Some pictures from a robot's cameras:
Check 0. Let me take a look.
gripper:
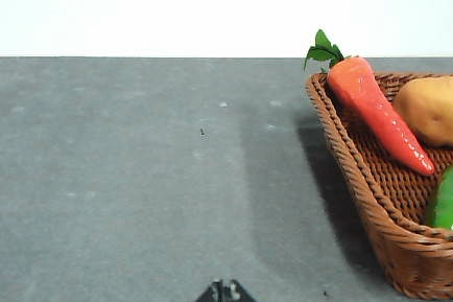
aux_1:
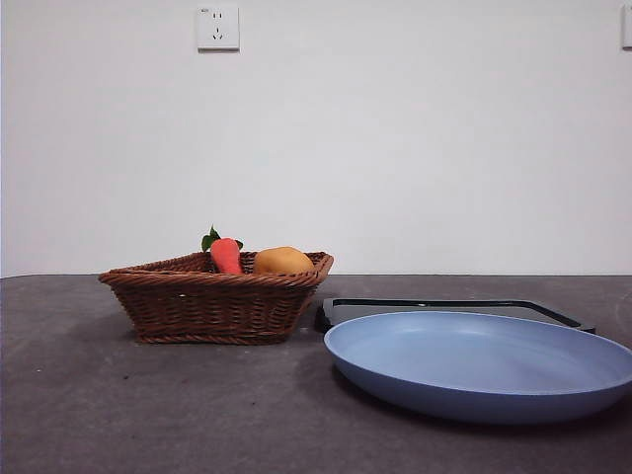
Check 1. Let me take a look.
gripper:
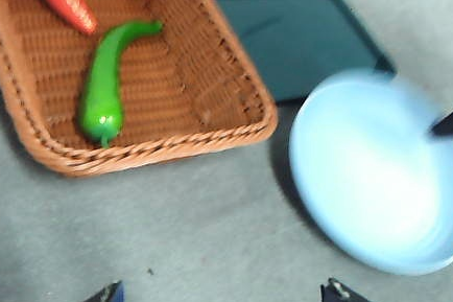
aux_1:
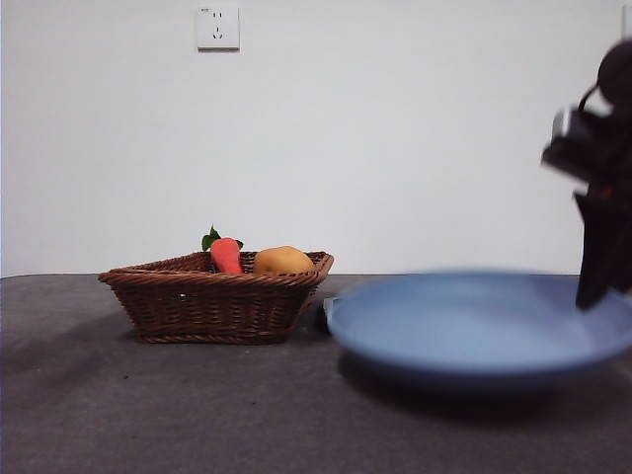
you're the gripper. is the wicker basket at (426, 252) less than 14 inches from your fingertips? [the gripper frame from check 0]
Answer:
Yes
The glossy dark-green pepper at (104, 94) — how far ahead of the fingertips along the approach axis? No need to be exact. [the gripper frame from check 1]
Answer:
9 inches
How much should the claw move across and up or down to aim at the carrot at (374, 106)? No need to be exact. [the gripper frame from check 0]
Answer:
5 inches right and 0 inches up
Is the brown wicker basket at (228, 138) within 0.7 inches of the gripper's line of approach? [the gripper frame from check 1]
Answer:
Yes
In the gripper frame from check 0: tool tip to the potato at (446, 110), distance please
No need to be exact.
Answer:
14 inches
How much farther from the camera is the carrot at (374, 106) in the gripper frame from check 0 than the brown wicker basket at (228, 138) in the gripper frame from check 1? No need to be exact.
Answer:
3 inches
